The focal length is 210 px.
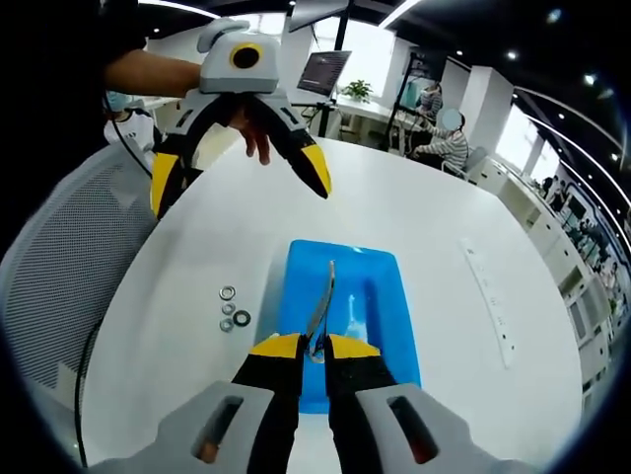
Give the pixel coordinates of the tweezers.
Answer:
(321, 306)

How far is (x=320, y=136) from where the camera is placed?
36.42 inches

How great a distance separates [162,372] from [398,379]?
231 mm

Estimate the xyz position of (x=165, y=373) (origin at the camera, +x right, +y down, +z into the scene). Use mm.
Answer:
(-151, 132, 133)

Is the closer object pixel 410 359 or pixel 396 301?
pixel 410 359

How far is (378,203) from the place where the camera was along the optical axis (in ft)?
1.351

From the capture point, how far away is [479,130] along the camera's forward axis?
2603 mm

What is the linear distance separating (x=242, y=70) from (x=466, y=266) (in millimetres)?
455

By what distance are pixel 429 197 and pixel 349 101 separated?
2.357 metres

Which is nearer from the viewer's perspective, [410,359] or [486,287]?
[410,359]

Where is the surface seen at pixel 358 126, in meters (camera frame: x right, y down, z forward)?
(0.608, -1.678, 2.692)

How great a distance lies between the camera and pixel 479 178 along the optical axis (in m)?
2.548

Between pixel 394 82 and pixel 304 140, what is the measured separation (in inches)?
167.80

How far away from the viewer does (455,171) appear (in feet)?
5.343

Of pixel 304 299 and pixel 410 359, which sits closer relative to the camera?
pixel 410 359

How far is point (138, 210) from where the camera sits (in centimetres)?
24.4

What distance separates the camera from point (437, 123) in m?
1.673

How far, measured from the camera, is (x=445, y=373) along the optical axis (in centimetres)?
18.0
